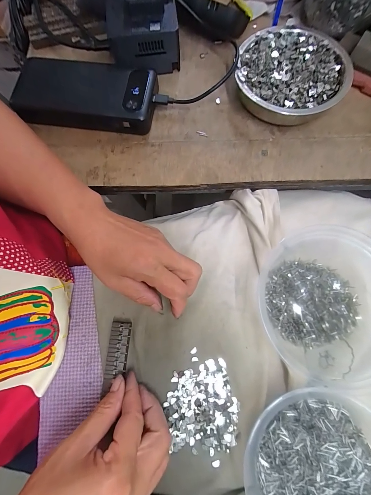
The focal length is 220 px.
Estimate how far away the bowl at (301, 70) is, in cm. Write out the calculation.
Edge pixels: (234, 76), (354, 76)
True size ≈ 13.3 cm
Size in pixels = 354 - 234 = 120 px
Distance = focal length × true size / size in pixels = 220 × 13.3 / 120 = 24.4 cm
